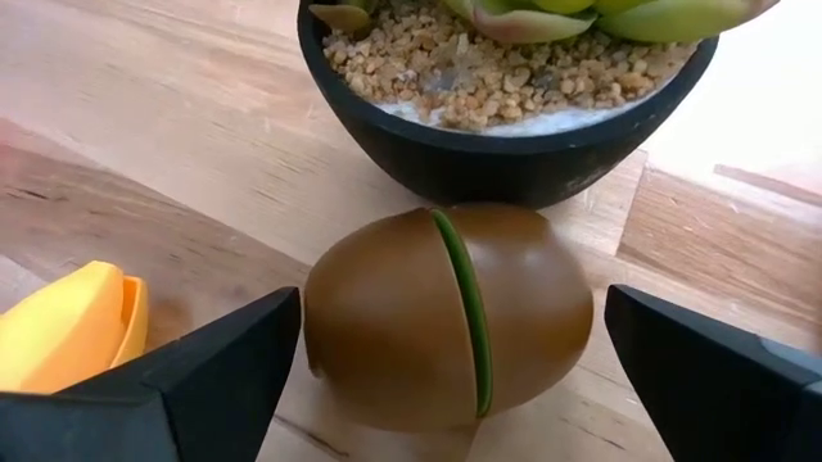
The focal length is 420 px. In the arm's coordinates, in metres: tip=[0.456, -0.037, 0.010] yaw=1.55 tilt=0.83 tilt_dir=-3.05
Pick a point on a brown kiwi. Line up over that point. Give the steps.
Brown kiwi: at (448, 312)
Going straight down, the gripper lands at: (460, 303)
Offset right in the image ≈ -0.001 m
Offset up in the image ≈ -0.011 m
Image right, in the arm's axes = (cos(yaw), sin(yaw)) = (cos(1.55), sin(1.55)) = (0.021, 1.000)
Image up, in the arm's axes = (-sin(yaw), cos(yaw)) = (-1.000, 0.021)
Move = offset right * image right + offset up * image up = -0.001 * (0.021, 1.000) + (-0.011) * (-1.000, 0.021) = (0.011, -0.001) m
Goal = tip + move = (0.456, -0.037) + (0.011, -0.001) = (0.467, -0.038) m
Distance to move = sqrt(0.011^2 + (-0.001)^2) = 0.011 m
Already lined up (within 0.02 m)? 0.011 < 0.02, so yes
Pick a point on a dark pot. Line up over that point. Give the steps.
Dark pot: at (506, 128)
Going straight down, the gripper lands at: (460, 303)
Offset right in the image ≈ 0.012 m
Offset up in the image ≈ 0.022 m
Image right, in the arm's axes = (cos(yaw), sin(yaw)) = (cos(1.55), sin(1.55)) = (0.021, 1.000)
Image up, in the arm's axes = (-sin(yaw), cos(yaw)) = (-1.000, 0.021)
Move = offset right * image right + offset up * image up = 0.012 * (0.021, 1.000) + 0.022 * (-1.000, 0.021) = (-0.022, 0.012) m
Goal = tip + move = (0.456, -0.037) + (-0.022, 0.012) = (0.434, -0.025) m
Distance to move = sqrt((-0.022)^2 + 0.012^2) = 0.025 m
Already lined up (within 0.02 m)? 0.025 >= 0.02, so no
